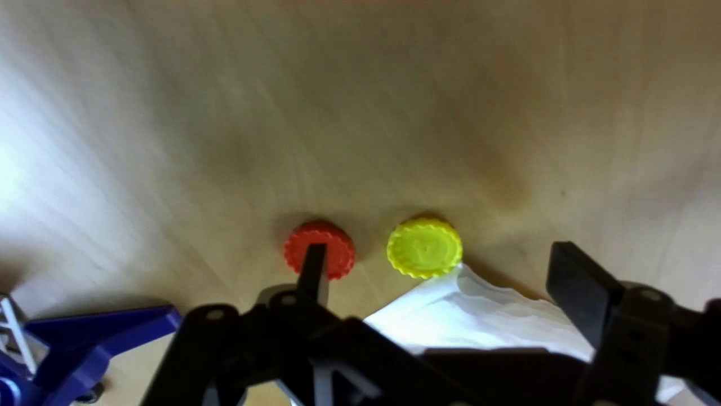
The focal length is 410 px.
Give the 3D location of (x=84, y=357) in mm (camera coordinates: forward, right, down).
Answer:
(213, -144, 78)

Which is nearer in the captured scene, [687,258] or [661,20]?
[661,20]

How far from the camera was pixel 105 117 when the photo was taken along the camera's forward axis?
0.159 m

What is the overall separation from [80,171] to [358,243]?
0.123 meters

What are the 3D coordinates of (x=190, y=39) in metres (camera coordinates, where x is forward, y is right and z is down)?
(0.137, -0.057, -0.055)

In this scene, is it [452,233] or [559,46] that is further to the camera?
[452,233]

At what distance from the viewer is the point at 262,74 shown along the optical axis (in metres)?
0.142

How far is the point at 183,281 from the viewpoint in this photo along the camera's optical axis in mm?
215

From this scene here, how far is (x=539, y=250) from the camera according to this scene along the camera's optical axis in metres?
0.178

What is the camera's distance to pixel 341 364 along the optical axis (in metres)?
0.087

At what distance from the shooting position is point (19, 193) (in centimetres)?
18.8

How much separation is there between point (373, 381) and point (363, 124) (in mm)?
94

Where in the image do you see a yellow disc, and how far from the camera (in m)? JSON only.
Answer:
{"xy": [424, 248], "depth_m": 0.179}

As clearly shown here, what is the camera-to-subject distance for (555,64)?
0.130 m

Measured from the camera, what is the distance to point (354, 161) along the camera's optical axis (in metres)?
0.160

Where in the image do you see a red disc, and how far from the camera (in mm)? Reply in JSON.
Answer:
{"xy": [340, 246], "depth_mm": 182}

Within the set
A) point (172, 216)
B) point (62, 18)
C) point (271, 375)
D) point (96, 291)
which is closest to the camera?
point (271, 375)

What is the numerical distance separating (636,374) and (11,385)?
24.0 centimetres

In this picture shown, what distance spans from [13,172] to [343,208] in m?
0.145
